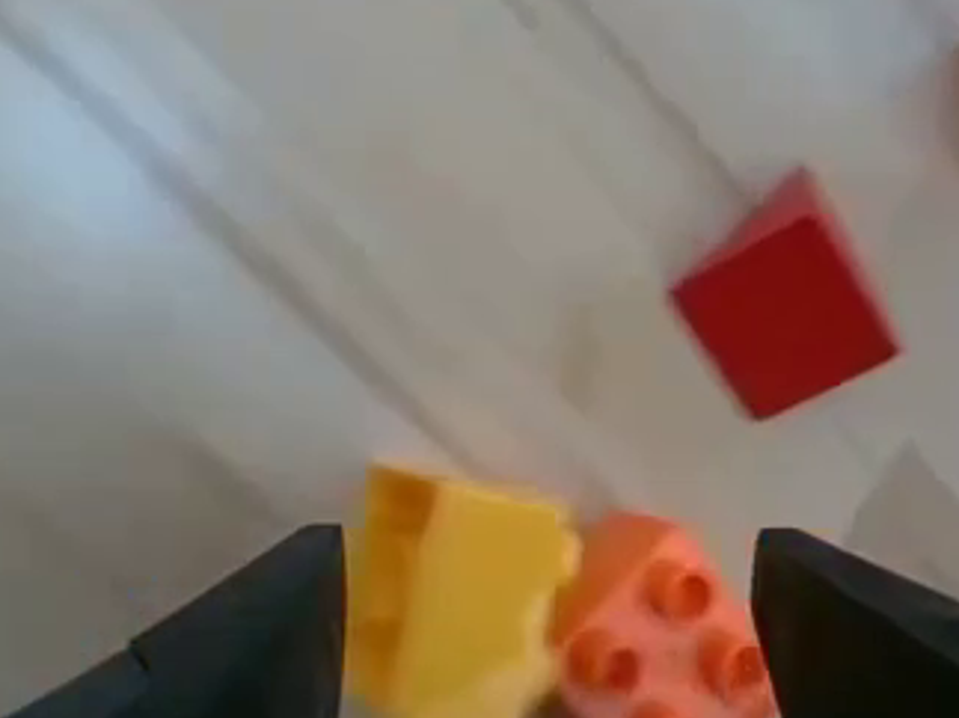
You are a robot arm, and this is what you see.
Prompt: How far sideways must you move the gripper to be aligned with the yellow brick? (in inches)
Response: 0.5 left

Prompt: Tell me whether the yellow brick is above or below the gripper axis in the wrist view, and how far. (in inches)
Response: 0.4 down

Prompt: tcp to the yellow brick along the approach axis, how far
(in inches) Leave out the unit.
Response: 0.4

